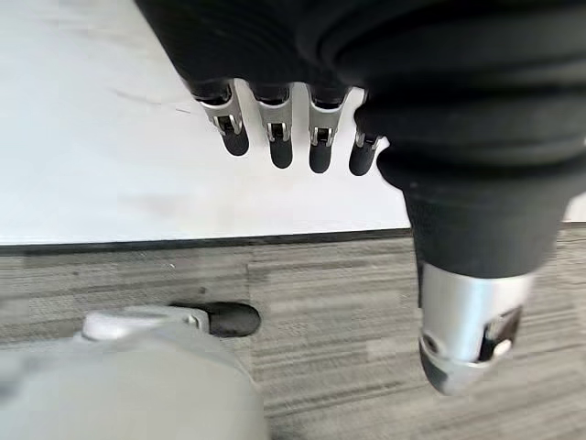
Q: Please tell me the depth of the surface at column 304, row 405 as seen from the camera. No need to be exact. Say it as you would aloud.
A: Five hundred eighty-one millimetres
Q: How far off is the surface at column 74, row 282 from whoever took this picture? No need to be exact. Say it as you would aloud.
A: Five hundred thirty-six millimetres
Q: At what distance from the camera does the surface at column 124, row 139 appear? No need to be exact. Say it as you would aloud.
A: One hundred ninety millimetres
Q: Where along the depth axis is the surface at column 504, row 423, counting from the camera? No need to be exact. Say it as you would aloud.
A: Six hundred seventy-four millimetres
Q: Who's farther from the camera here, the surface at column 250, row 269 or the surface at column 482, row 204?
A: The surface at column 250, row 269
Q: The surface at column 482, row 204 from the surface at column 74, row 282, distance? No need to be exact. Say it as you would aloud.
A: Six hundred sixty-six millimetres
